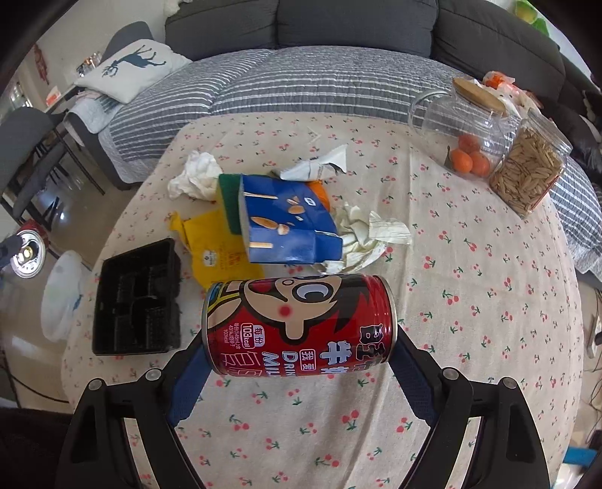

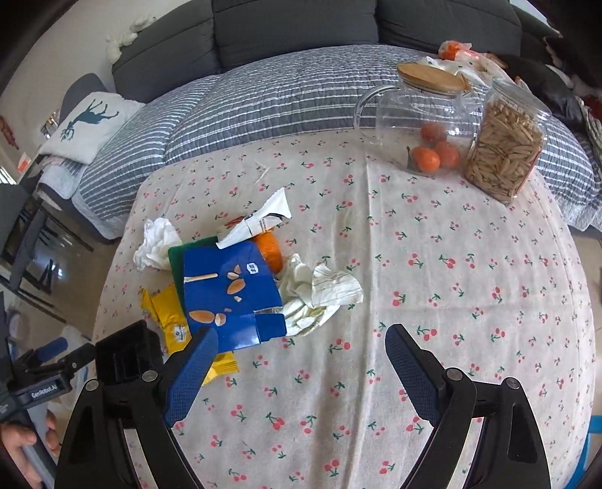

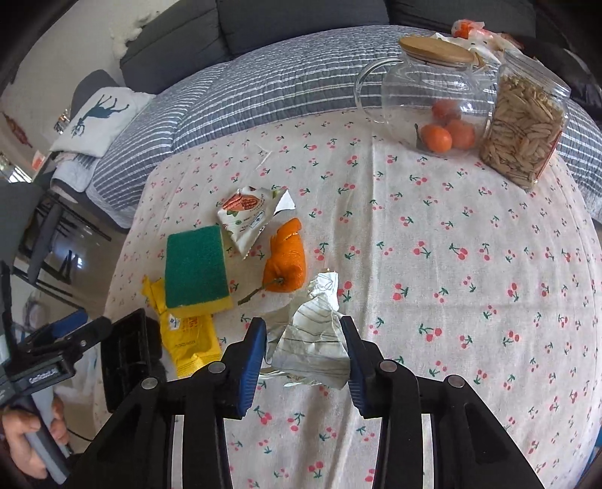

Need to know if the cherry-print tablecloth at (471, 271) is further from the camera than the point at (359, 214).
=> No.
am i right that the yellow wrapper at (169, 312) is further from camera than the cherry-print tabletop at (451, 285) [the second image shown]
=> Yes.
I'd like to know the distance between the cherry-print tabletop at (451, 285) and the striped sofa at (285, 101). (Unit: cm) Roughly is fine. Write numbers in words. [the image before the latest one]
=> Thirty-seven centimetres.
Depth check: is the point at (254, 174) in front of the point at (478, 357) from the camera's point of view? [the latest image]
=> No.
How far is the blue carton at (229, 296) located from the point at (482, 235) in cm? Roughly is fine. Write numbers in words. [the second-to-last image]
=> Twenty-six centimetres.
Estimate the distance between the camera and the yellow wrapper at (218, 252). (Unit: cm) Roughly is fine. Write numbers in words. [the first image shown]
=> Twenty-two centimetres.
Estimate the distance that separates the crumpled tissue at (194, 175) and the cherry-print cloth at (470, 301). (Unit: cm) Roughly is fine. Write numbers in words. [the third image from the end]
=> Thirty-seven centimetres.
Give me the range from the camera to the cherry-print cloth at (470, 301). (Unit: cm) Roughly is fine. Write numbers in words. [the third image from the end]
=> Eighteen centimetres.
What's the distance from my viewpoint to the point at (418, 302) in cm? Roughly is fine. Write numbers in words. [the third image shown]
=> Sixteen centimetres.
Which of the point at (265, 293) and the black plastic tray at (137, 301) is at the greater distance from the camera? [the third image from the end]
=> The black plastic tray at (137, 301).
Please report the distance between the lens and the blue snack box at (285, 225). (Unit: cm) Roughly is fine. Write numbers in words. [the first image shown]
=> Sixteen centimetres.
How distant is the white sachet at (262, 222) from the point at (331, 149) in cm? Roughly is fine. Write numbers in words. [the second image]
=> Seventeen centimetres.
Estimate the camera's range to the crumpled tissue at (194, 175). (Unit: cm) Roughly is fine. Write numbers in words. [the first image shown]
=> Twenty-eight centimetres.
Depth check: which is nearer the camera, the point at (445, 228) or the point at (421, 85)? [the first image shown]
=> The point at (445, 228).
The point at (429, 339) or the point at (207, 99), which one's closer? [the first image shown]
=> The point at (429, 339).
